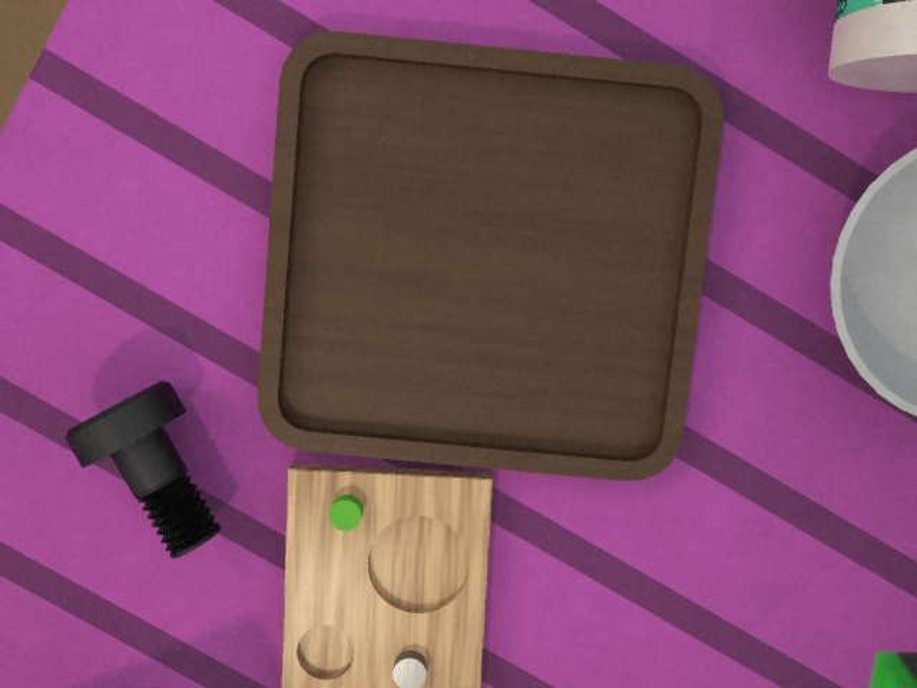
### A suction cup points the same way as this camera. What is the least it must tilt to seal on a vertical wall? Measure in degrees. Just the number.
83

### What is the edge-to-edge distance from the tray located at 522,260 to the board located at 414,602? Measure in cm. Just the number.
0.4

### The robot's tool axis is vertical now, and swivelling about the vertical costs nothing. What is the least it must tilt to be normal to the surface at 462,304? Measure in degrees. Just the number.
0

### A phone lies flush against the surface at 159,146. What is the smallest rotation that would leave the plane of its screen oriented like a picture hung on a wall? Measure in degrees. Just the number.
90

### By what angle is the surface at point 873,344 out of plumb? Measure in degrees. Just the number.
51

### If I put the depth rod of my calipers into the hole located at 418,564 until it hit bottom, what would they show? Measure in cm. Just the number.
0.4

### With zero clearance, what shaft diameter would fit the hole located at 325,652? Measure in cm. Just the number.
2.1

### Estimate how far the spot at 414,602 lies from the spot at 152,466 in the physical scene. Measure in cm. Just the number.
10.5

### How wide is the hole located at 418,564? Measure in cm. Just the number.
3.6

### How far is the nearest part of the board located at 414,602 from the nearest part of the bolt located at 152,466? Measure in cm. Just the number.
2.3

